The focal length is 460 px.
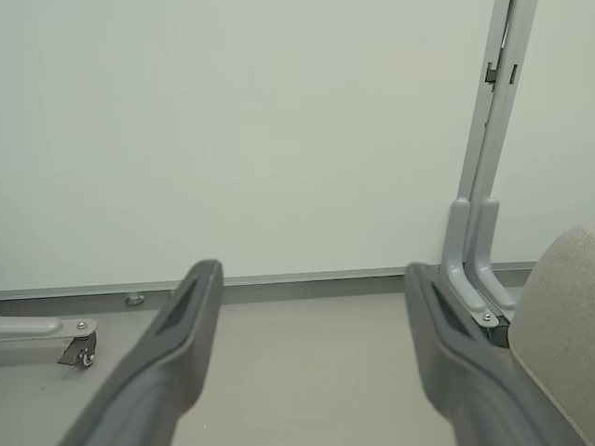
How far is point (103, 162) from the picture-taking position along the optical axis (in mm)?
786

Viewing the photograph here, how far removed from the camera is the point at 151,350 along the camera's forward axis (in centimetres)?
7.9

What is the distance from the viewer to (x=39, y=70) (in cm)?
71.1

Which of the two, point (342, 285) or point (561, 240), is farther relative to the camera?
point (342, 285)

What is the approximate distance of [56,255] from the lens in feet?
2.75

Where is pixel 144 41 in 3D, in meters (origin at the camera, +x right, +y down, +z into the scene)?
(-0.235, -0.280, 0.722)

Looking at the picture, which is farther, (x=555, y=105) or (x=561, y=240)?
(x=555, y=105)

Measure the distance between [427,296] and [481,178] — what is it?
0.90m

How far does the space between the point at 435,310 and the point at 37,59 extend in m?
0.79

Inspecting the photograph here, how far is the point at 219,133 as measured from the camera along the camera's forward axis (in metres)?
0.80

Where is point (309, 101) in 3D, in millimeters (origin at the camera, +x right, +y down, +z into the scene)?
(22, -209, 805)

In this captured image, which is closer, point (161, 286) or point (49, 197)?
point (49, 197)

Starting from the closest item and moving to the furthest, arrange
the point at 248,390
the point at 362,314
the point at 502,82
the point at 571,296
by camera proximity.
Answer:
1. the point at 571,296
2. the point at 248,390
3. the point at 502,82
4. the point at 362,314

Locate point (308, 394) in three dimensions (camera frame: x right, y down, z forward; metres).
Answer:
(0.020, 0.286, 0.748)

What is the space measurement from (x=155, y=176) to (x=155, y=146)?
2.10 inches

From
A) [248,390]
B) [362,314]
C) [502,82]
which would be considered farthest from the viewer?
[362,314]

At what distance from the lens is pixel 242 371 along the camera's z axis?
0.79 meters

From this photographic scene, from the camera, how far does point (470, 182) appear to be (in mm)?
920

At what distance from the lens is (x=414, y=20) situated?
2.555 feet

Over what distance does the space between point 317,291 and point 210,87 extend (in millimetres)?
486

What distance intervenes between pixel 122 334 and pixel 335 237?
18.02 inches

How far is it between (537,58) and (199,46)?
594 millimetres

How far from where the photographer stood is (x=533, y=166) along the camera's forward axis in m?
0.92
